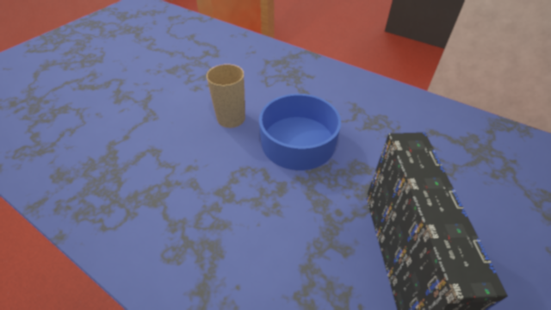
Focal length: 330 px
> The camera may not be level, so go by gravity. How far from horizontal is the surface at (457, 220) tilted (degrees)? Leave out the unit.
0
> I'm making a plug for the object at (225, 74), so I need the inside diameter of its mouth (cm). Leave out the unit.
5.8
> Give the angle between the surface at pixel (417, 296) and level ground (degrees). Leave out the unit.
90
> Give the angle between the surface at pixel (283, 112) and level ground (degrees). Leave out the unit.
88
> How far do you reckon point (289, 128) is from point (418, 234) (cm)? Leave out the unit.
31.1
